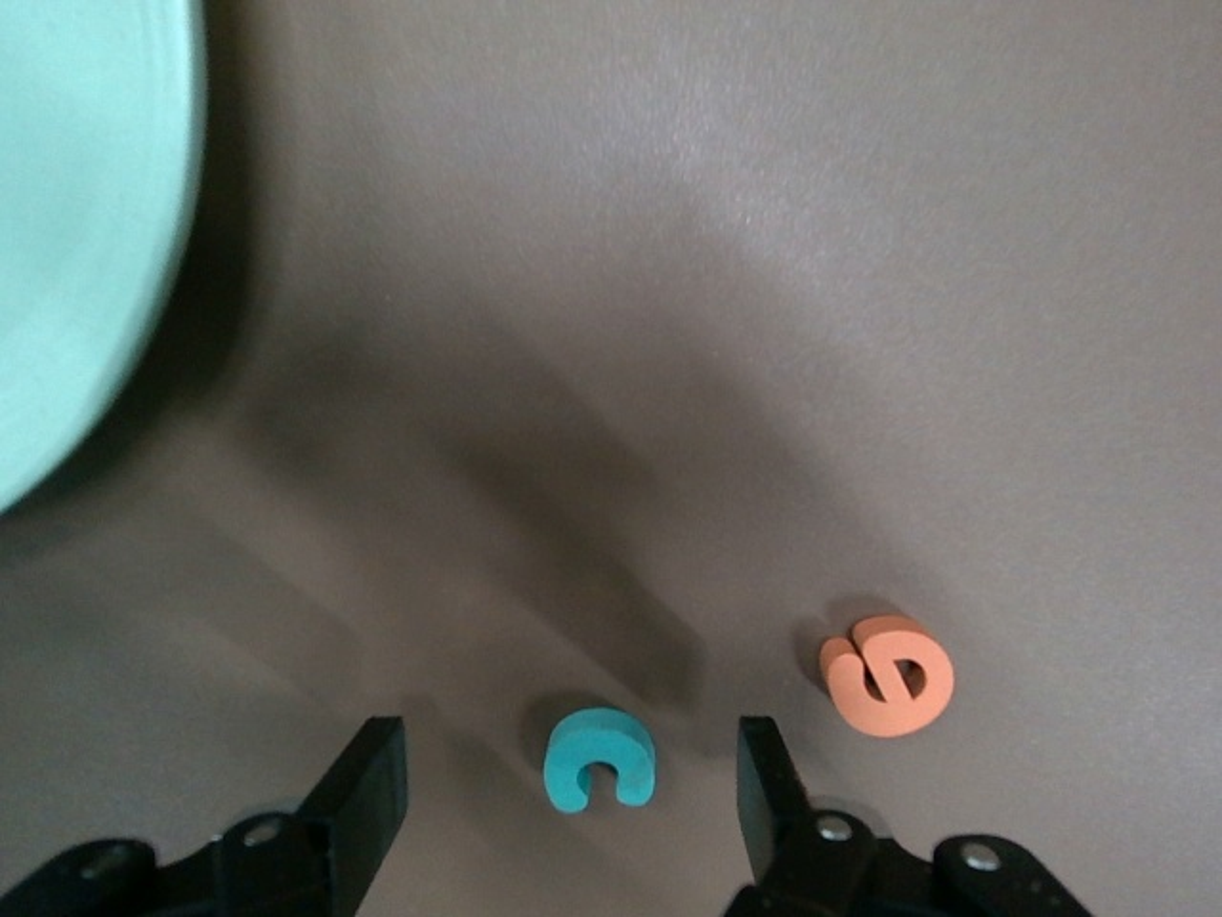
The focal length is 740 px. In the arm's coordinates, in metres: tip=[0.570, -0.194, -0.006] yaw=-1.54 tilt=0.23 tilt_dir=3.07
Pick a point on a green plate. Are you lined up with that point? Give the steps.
Green plate: at (100, 75)
Spot straight below the gripper: (570, 746)
Error right in the image ~ -0.074 m
Error up in the image ~ 0.135 m
Image right, in the arm's axes = (cos(yaw), sin(yaw)) = (cos(-1.54), sin(-1.54)) = (0.031, -1.000)
Image up, in the arm's axes = (-sin(yaw), cos(yaw)) = (1.000, 0.031)
Move = error right * image right + error up * image up = -0.074 * (0.031, -1.000) + 0.135 * (1.000, 0.031) = (0.133, 0.078) m
Target = tip + move = (0.570, -0.194) + (0.133, 0.078) = (0.703, -0.116) m
Distance to move = sqrt(0.133**2 + 0.078**2) = 0.154 m
Lined up (within 0.02 m)? 0.154 >= 0.02, so no
